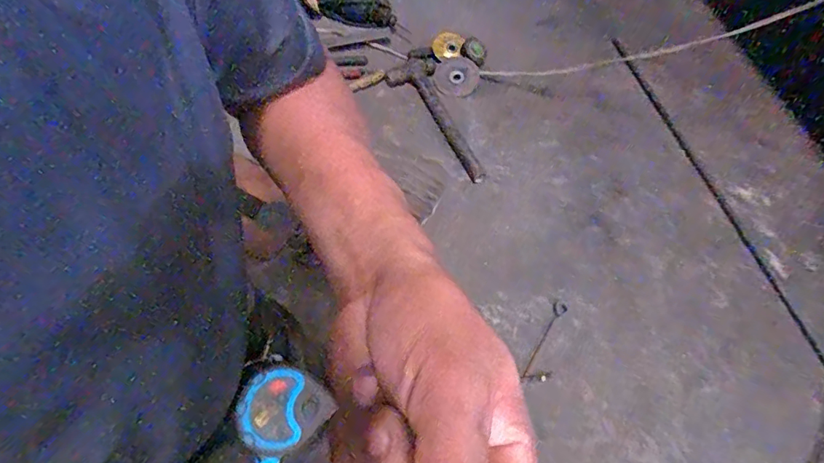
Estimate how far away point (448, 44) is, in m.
1.037
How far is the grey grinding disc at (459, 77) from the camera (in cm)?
101.5
